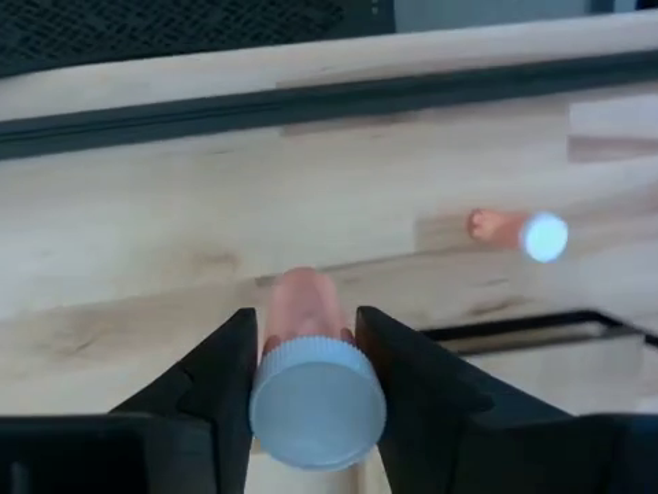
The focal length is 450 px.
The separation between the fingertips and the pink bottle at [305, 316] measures 1.1 centimeters.
